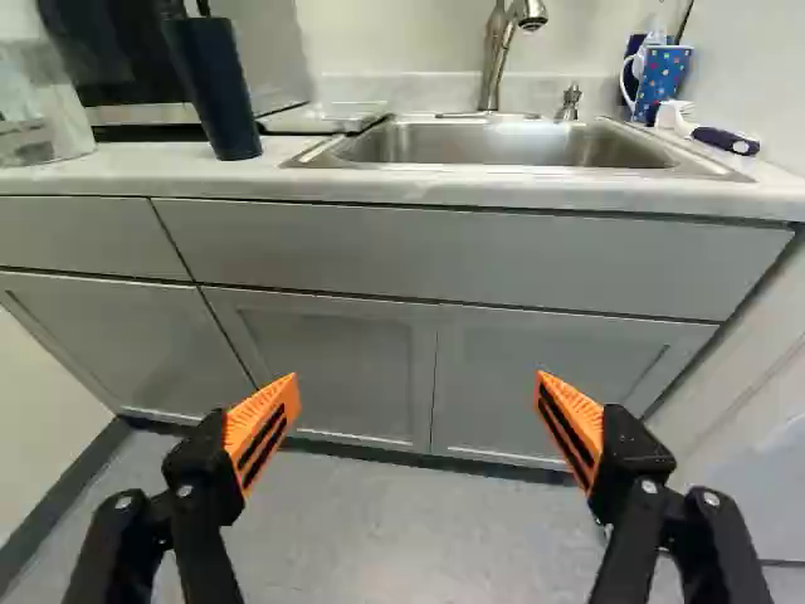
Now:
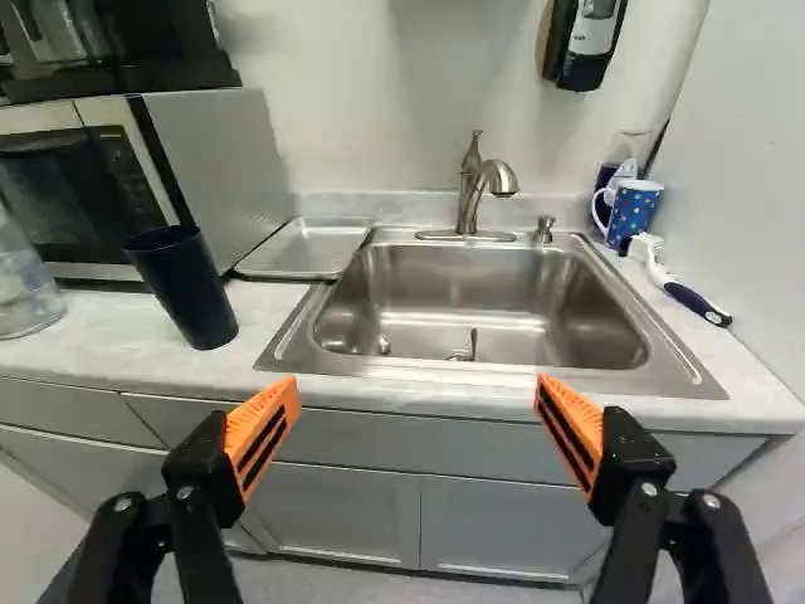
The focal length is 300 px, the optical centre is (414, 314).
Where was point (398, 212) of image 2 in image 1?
[417, 97]
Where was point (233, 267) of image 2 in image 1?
[256, 120]
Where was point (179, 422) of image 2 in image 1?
[209, 241]
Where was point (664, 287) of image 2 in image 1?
[692, 134]
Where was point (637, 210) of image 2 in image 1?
[666, 72]
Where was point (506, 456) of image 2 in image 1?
[526, 267]
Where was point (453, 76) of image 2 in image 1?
out of view
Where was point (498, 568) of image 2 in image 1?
[509, 448]
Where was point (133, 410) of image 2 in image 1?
[163, 224]
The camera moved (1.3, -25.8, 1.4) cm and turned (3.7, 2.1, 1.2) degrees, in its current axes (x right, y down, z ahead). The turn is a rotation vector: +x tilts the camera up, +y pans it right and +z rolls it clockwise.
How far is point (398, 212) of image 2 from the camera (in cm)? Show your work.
In image 1: (417, 97)
Lens distortion: small
Corrected for the turn = (417, 97) rotated by (-3.7, -2.1, -1.2) degrees = (402, 125)
Disparity in y = 125 - 212 = -87 px
Pixels from centre = 125 - 314 = -189 px
Depth = (focal length · move down - pixels from centre · move ahead) / disparity = (300 · (-25.8) - (-189) · 1.4) / (-87) = (-7740 - (-264.6)) / (-87) = -7475.4 / (-87) = 85.9 cm
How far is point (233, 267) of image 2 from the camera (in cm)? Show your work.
In image 1: (256, 120)
Lens distortion: small
Corrected for the turn = (256, 120) rotated by (-3.7, -2.1, -1.2) degrees = (244, 146)
Disparity in y = 146 - 267 = -121 px
Pixels from centre = 146 - 314 = -168 px
Depth = (focal length · move down - pixels from centre · move ahead) / disparity = (300 · (-25.8) - (-168) · 1.4) / (-121) = (-7740 - (-235.2)) / (-121) = -7504.8 / (-121) = 62.0 cm
